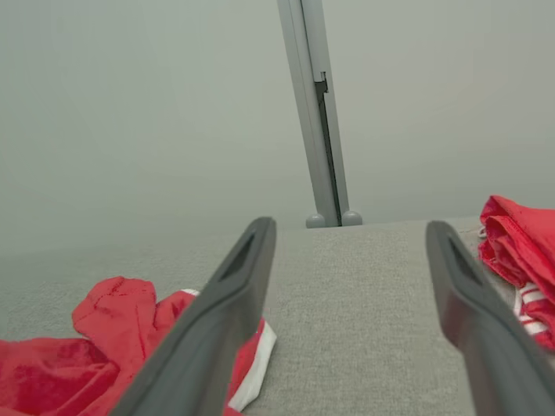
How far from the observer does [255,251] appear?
0.096 metres

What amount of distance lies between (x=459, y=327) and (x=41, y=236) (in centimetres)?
104.3

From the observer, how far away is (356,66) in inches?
24.14

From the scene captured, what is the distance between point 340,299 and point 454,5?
0.489 metres

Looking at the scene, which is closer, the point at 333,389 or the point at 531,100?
the point at 333,389

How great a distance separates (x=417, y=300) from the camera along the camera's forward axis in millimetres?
282

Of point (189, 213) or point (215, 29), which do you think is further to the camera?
point (189, 213)

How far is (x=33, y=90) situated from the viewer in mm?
795

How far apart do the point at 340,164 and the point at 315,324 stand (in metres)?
0.450

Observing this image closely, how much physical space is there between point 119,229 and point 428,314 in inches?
30.15

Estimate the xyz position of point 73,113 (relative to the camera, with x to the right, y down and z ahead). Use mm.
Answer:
(-372, -176, 794)

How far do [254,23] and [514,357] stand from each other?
2.167 ft

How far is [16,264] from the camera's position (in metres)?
0.540

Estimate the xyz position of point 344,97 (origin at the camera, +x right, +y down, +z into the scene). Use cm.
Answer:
(11.4, -18.9, 64.0)

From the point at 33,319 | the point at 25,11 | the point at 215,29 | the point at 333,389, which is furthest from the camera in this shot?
the point at 25,11

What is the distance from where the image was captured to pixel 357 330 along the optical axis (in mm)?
269

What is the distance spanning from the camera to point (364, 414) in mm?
209

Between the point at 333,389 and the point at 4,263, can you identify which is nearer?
the point at 333,389

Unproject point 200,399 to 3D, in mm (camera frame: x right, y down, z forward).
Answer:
(-12, 32, 67)

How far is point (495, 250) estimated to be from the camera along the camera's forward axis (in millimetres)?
290

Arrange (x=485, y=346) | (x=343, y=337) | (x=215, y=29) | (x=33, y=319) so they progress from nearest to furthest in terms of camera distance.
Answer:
1. (x=485, y=346)
2. (x=343, y=337)
3. (x=33, y=319)
4. (x=215, y=29)

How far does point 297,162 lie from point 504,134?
14.48 inches

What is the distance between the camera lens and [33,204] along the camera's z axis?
0.922m
